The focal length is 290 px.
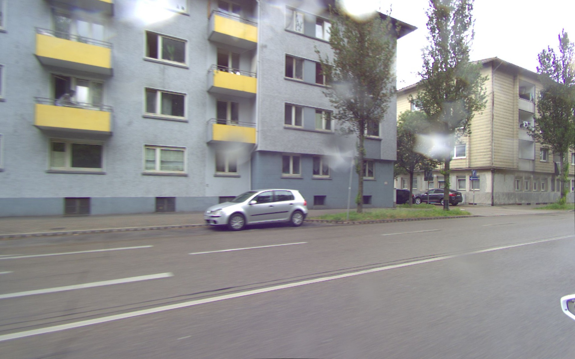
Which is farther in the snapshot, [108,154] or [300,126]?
[300,126]

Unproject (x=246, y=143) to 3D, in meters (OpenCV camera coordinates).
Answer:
(-2.42, -2.09, 16.71)

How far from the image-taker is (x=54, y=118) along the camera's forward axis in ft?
39.0

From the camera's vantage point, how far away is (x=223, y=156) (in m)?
16.6

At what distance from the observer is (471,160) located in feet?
94.9

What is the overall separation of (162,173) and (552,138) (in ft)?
103

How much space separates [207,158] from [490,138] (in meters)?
26.2

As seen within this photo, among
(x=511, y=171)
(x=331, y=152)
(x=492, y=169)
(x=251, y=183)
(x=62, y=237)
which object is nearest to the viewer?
(x=62, y=237)

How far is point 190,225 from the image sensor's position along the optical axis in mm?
11400

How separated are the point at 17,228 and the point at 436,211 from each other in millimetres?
18785

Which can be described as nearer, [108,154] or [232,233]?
[232,233]

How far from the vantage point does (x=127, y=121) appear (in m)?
14.1

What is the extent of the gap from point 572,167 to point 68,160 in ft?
165

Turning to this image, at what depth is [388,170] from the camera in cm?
2115

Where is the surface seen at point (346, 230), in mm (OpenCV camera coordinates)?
(1990, 1648, 10356)

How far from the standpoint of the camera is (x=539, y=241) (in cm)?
823

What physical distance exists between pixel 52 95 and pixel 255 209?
10.4 m

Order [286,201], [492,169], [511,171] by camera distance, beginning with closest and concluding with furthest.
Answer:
[286,201], [492,169], [511,171]

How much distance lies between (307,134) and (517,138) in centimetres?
2634

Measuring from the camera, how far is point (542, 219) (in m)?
14.5

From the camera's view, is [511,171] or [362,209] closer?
[362,209]

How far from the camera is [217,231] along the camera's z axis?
10099 mm

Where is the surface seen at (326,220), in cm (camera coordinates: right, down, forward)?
(167, 170, 1340)
